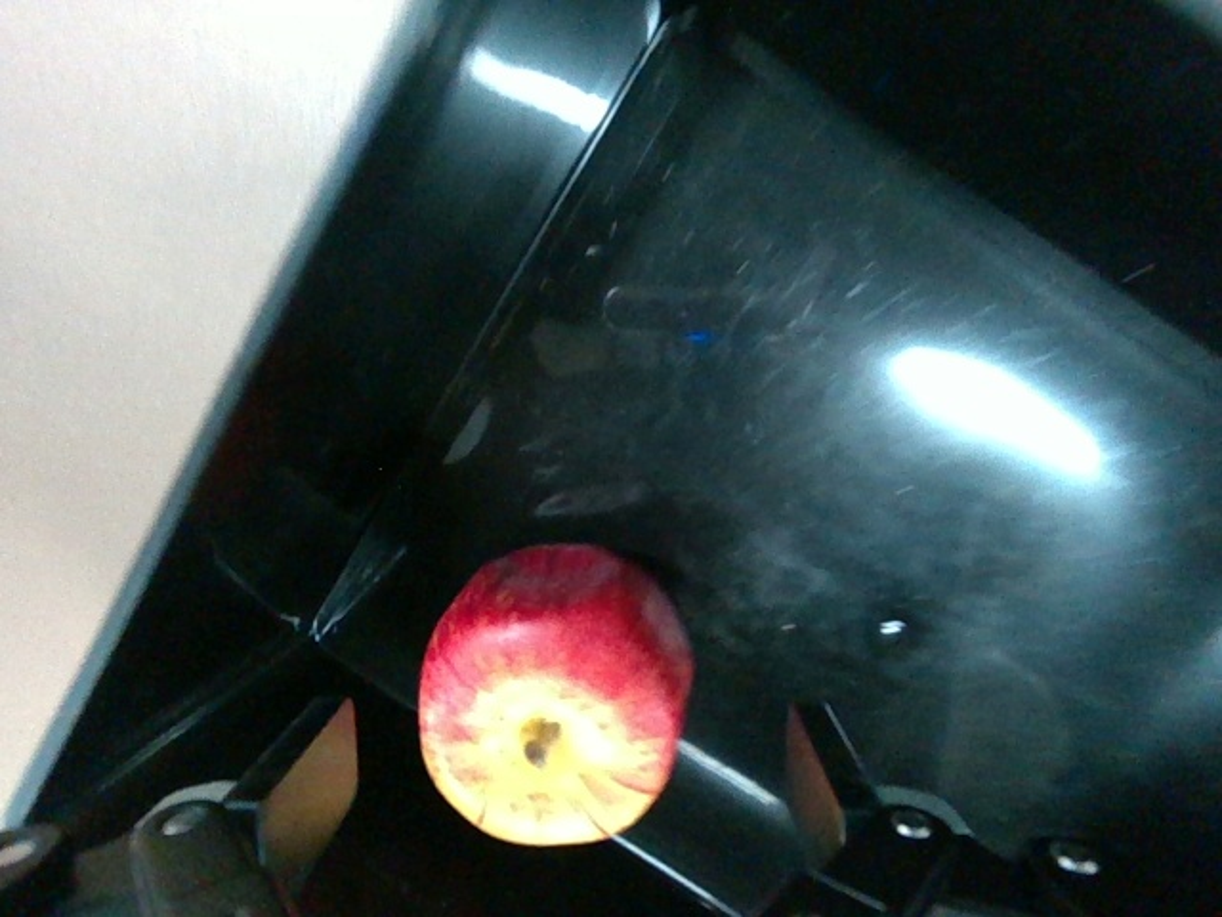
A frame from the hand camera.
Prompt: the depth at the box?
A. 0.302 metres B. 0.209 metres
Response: B.

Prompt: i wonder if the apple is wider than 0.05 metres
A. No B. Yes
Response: B.

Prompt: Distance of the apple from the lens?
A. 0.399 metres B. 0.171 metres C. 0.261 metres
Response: B.

